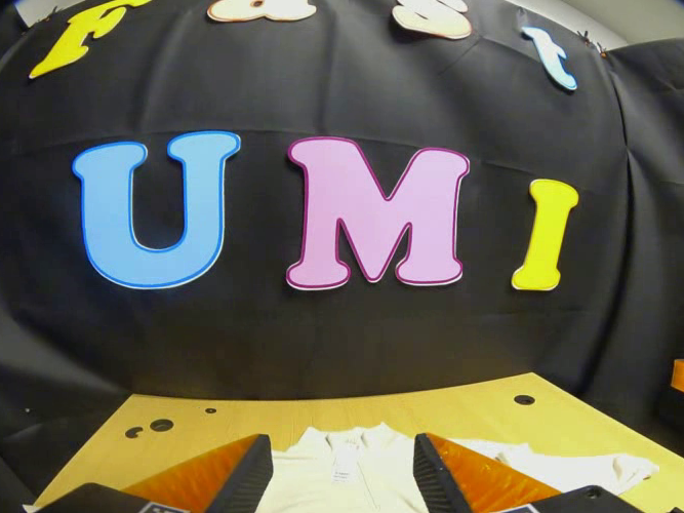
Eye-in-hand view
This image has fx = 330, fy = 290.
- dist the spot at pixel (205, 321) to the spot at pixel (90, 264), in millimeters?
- around 281 millimeters
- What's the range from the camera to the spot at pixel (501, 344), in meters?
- around 0.712 meters
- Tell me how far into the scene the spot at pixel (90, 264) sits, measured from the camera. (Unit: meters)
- around 0.515 meters
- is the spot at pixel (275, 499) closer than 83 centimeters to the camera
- yes
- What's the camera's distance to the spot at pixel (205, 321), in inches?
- around 23.6 inches
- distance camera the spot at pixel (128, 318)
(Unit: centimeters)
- around 56.6 centimeters
